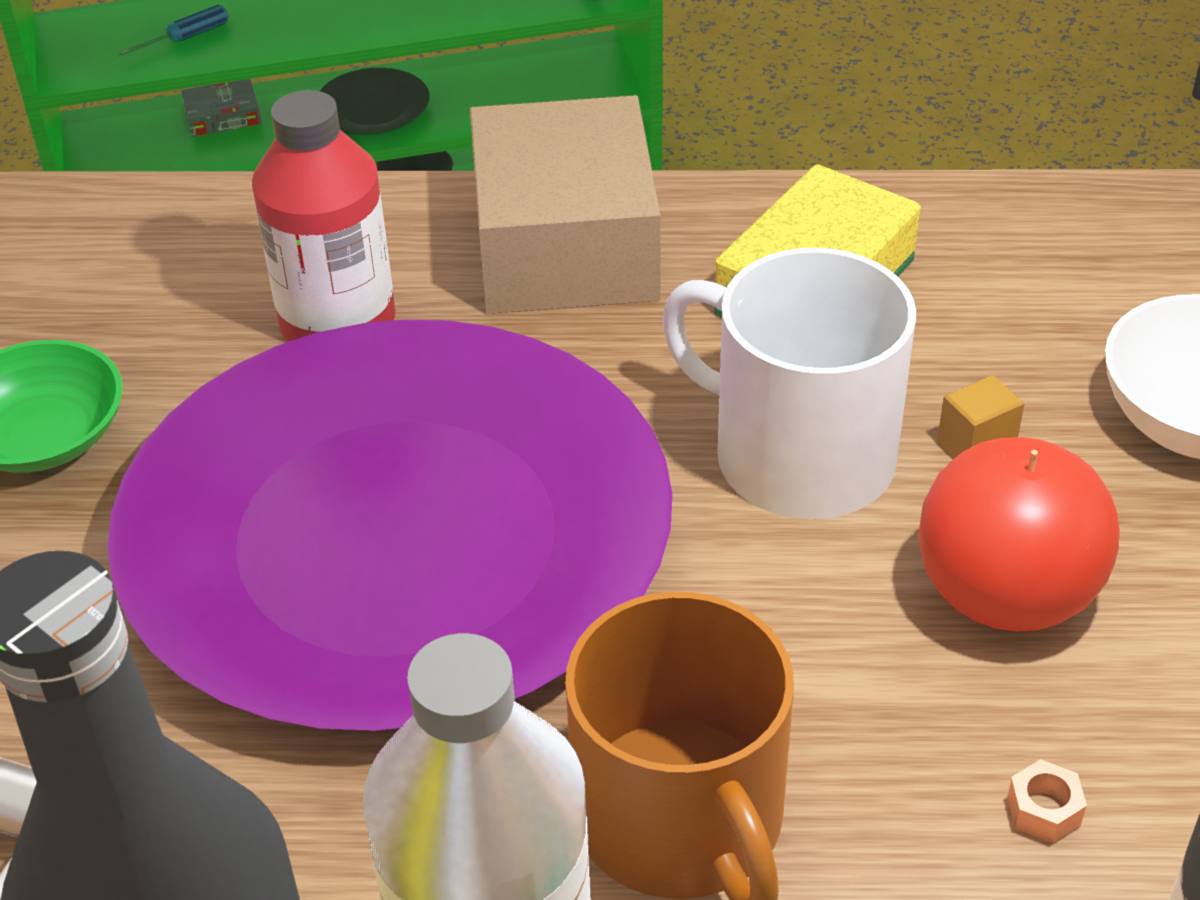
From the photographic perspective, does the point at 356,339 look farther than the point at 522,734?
Yes

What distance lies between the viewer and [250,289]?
958mm

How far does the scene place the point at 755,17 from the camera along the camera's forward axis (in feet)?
8.81

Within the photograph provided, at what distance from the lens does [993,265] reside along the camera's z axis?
95.9cm

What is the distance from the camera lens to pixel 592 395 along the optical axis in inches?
34.09

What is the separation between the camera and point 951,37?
8.653 ft

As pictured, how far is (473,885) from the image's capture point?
21.59 inches

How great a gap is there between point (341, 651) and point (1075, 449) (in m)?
0.35

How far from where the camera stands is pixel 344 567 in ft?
2.67

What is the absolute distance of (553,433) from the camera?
0.86 metres

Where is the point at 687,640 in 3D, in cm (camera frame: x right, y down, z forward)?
(3.4, 7.3, 71.3)

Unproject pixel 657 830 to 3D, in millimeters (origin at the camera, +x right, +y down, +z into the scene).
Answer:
(21, 137, 666)

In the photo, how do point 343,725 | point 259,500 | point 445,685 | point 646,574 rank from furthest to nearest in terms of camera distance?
point 259,500 → point 646,574 → point 343,725 → point 445,685

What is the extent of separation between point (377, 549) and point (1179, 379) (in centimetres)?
39.1

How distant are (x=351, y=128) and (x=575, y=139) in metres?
1.32

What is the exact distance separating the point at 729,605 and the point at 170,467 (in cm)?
29.0

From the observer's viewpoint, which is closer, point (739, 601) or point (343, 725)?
point (343, 725)

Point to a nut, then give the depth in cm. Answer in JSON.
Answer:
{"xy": [1053, 786], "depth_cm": 72.2}

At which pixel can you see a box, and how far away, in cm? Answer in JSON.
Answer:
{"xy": [565, 204], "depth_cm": 91.2}
